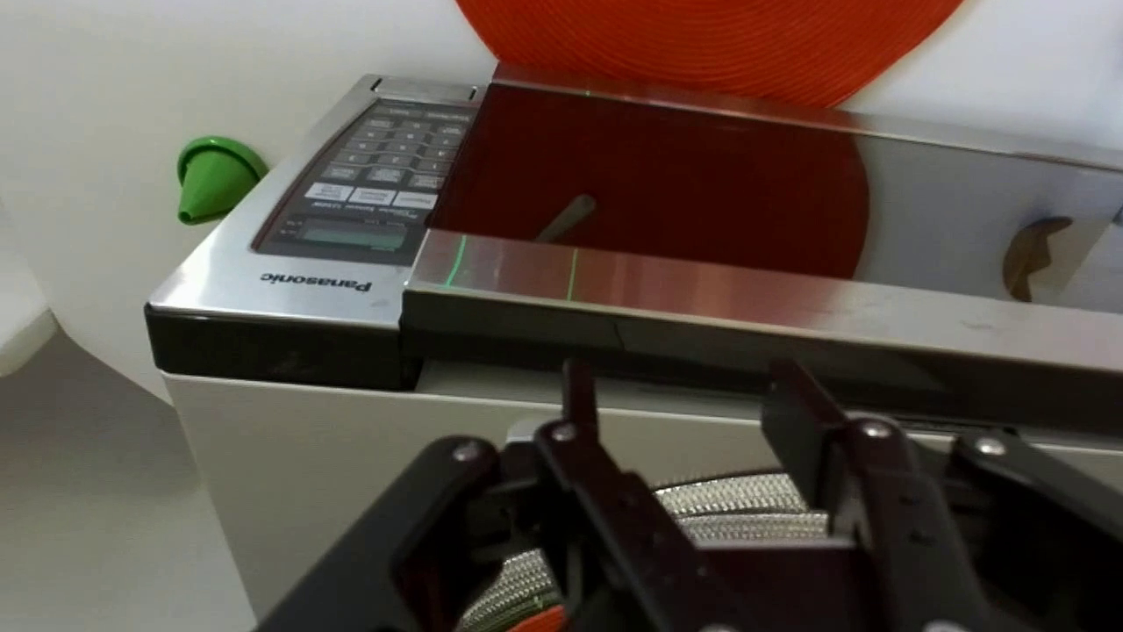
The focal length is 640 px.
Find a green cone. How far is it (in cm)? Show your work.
Position in the image: (215, 181)
Edges: (178, 209), (242, 143)
Apparent size = √((242 - 178)² + (209 - 143)²) = 92 px
Real size ≈ 7.0 cm
Distance = focal length × real size / apparent size = 640 × 7.0 / 92 = 48.7 cm
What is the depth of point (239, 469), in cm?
26.1
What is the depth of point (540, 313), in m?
0.22
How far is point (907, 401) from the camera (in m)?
0.24
